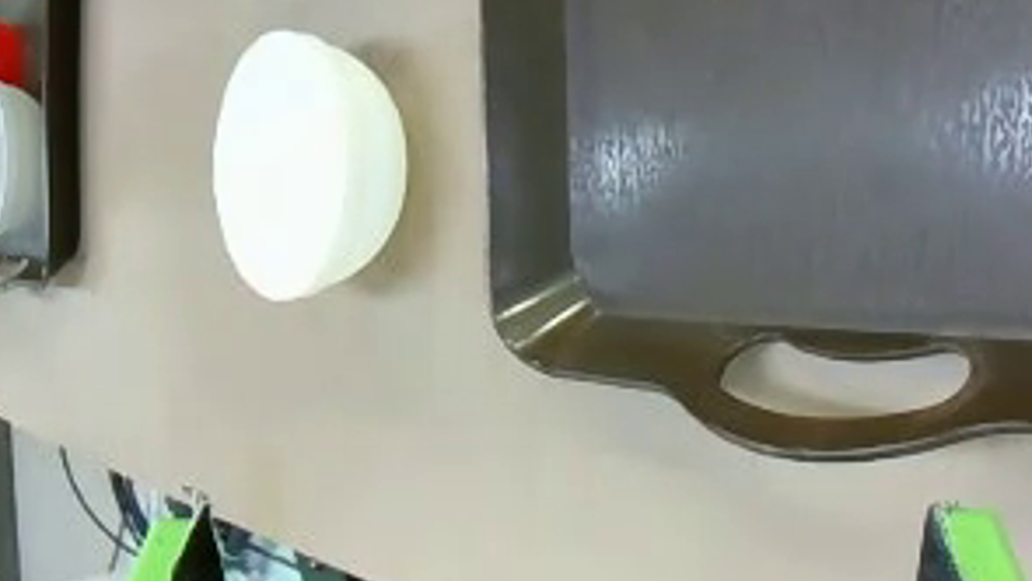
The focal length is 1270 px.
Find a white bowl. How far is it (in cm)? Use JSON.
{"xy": [309, 145], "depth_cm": 52.0}
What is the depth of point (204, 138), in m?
0.69
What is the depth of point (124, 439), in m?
0.80
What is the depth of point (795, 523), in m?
0.38
